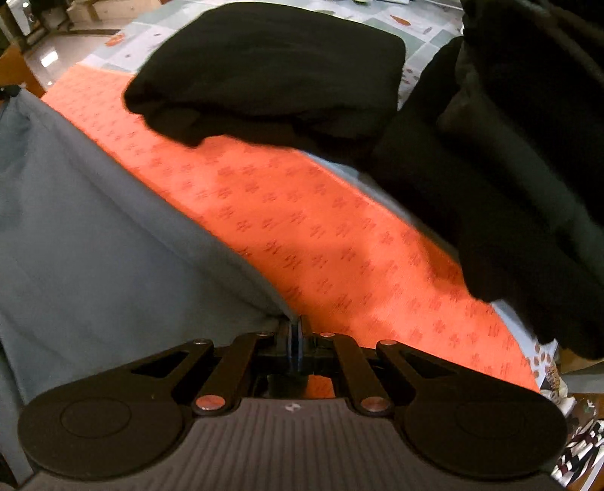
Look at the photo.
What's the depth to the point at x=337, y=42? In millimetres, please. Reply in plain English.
The point at x=337, y=42 is at a depth of 192mm.
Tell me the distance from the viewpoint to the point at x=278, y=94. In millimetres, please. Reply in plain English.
The point at x=278, y=94 sits 175mm from the camera.
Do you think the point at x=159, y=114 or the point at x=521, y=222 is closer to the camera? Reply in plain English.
Of the point at x=159, y=114 and the point at x=521, y=222, the shallower in depth is the point at x=521, y=222.
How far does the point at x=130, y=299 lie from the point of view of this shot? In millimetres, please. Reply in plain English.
From the lens, the point at x=130, y=299 is about 154mm away.
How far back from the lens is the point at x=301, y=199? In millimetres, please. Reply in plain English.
Along the camera's viewing axis, the point at x=301, y=199 is 206mm out.
